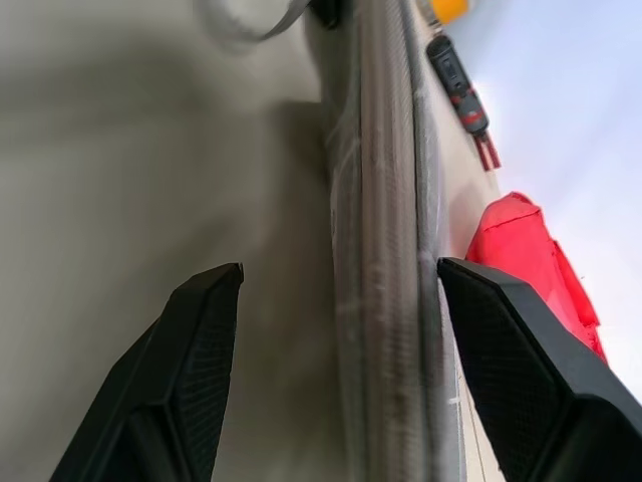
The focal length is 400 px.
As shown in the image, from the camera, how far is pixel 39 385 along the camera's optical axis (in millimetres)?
73

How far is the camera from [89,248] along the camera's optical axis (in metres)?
0.090

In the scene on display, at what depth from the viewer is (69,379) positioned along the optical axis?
76 mm

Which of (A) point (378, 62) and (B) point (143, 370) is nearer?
(B) point (143, 370)

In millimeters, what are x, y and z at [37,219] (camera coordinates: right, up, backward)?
(-60, 5, -85)

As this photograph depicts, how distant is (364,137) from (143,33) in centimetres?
8.8

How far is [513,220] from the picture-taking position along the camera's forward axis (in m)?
0.355

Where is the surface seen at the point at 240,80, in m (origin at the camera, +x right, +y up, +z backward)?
(-0.031, 0.066, -0.163)

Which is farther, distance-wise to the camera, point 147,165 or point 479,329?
point 147,165

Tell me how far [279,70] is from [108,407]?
0.170 m

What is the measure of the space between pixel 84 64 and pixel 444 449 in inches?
5.08

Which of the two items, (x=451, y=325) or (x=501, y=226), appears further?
(x=501, y=226)

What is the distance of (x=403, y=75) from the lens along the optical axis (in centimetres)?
9.3

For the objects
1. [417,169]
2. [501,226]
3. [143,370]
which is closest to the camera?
[143,370]

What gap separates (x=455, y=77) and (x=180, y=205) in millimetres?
466

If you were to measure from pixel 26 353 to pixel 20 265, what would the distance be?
0.059 feet

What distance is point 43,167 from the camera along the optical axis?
8.9 cm

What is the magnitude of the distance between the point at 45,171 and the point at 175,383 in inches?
2.43

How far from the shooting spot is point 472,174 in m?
0.512

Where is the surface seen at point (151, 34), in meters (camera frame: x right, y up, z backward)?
(-0.054, 0.069, -0.131)

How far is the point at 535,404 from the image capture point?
63 mm

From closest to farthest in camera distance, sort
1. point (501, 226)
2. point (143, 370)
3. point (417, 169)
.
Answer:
1. point (143, 370)
2. point (417, 169)
3. point (501, 226)

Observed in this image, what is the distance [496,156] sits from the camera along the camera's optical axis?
0.569m
